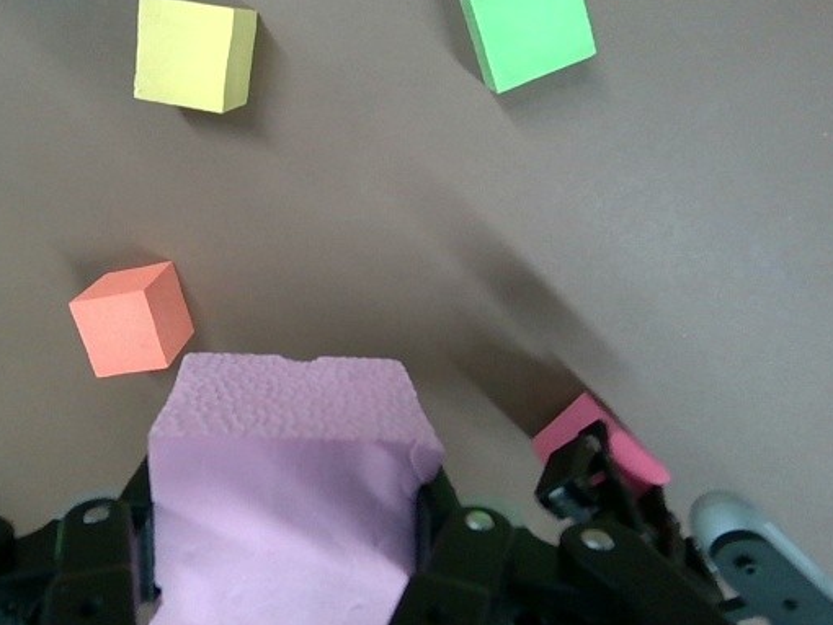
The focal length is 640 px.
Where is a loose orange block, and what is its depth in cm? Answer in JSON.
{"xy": [131, 319], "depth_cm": 45.0}
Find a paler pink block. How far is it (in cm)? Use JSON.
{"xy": [283, 480], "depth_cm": 12.6}
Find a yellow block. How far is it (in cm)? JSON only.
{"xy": [195, 53], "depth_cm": 38.8}
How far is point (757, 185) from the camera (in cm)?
42.7
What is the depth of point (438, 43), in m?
0.426
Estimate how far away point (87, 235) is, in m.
0.500
